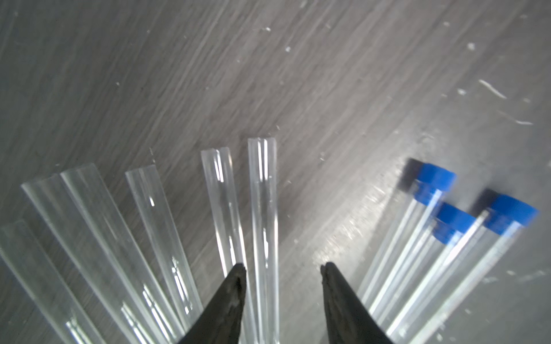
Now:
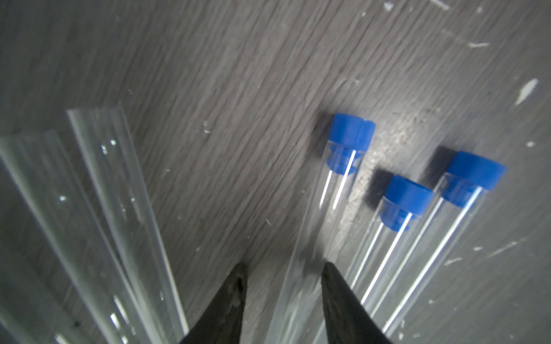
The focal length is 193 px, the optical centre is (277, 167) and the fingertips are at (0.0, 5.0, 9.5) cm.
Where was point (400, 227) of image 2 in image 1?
[448, 241]
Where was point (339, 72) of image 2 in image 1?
[422, 130]
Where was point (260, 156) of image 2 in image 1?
[356, 180]
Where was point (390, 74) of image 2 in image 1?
[457, 135]
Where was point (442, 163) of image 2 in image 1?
[486, 201]
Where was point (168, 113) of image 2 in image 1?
[299, 143]
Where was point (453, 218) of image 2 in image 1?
[493, 242]
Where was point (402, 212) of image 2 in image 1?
[451, 230]
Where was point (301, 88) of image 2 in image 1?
[393, 137]
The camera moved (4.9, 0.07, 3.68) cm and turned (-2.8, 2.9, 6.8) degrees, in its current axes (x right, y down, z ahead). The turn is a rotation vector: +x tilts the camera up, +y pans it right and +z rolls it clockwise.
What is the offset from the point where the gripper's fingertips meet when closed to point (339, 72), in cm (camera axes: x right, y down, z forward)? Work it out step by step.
Same point in image 1: (422, 130)
Lens distortion: small
Without the rotation = (422, 130) rotated by (2.8, -2.9, -6.8) degrees = (403, 106)
Shift in x = 403 - 339 = 64 px
Pixels from centre = 403 - 277 = 126 px
Depth = (focal length * move right - pixels from centre * move ahead) / shift = (193 * 4.9 - 126 * 3.68) / 64 = (945.7 - 463.68) / 64 = 482.02 / 64 = 7.5 cm
Right of the camera ~ 2.4 cm
Down from the camera ~ -3.5 cm
Offset = (right, down, depth) - fingertips = (2.4, -3.5, 7.5) - (0.0, 5.0, 9.5) = (2.4, -8.5, -2.0) cm
Between the fingers? no
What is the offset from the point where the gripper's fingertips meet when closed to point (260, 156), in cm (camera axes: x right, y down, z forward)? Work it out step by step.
Same point in image 1: (356, 180)
Lens distortion: small
Without the rotation = (356, 180) rotated by (2.8, -2.9, -6.8) degrees = (345, 162)
Shift in x = 345 - 260 = 85 px
Pixels from centre = 345 - 277 = 68 px
Depth = (focal length * move right - pixels from centre * move ahead) / shift = (193 * 4.9 - 68 * 3.68) / 85 = (945.7 - 250.24) / 85 = 695.46 / 85 = 8.2 cm
Right of the camera = (x - centre x) * depth / focal length = (260 - 277) * 8.2 / 193 = -0.7 cm
Down from the camera = (y - centre y) * depth / focal length = (156 - 167) * 8.2 / 193 = -0.5 cm
Offset = (right, down, depth) - fingertips = (-0.7, -0.5, 8.2) - (0.0, 5.0, 9.5) = (-0.7, -5.5, -1.3) cm
Between the fingers? no
